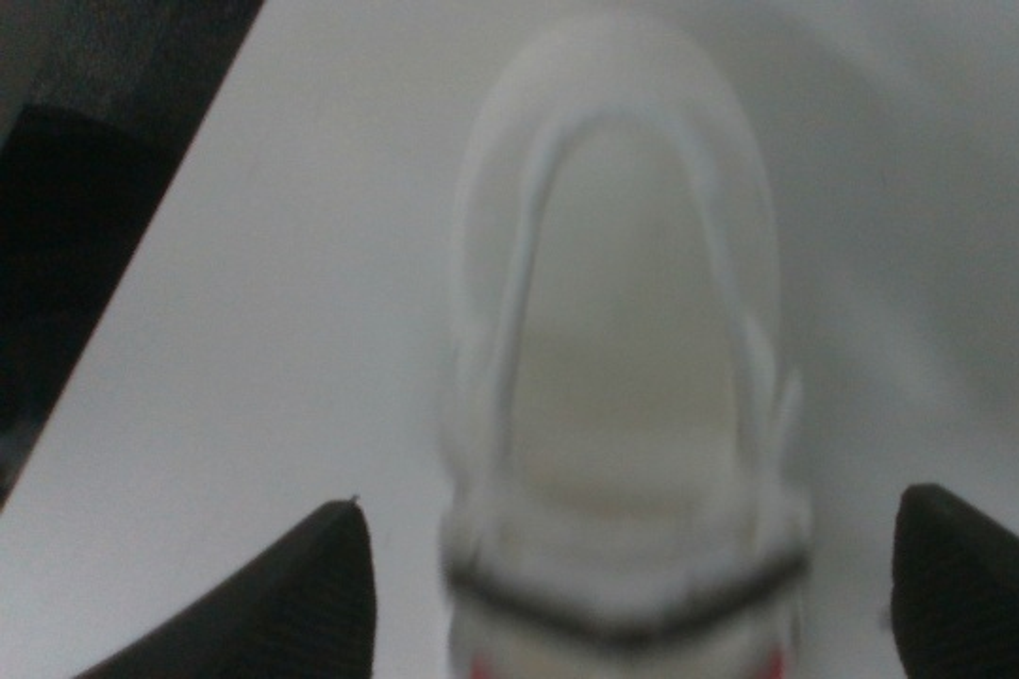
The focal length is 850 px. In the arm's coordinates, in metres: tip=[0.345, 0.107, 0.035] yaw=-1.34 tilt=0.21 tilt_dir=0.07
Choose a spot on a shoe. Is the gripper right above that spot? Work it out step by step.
Shoe: pixel (614, 359)
Spot straight below the gripper: (626, 471)
Offset right in the image ~ -0.001 m
Offset up in the image ~ 0.020 m
Image right, in the arm's axes = (cos(yaw), sin(yaw)) = (cos(-1.34), sin(-1.34)) = (0.229, -0.973)
Image up, in the arm's axes = (-sin(yaw), cos(yaw)) = (0.973, 0.229)
Move = offset right * image right + offset up * image up = -0.001 * (0.229, -0.973) + 0.020 * (0.973, 0.229) = (0.019, 0.006) m
New position = tip + move = (0.345, 0.107) + (0.019, 0.006) = (0.364, 0.113) m
Distance to move = sqrt(0.019**2 + 0.006**2) = 0.01992 m
Lined up (within 0.02 m)? 0.01992 < 0.02, so yes
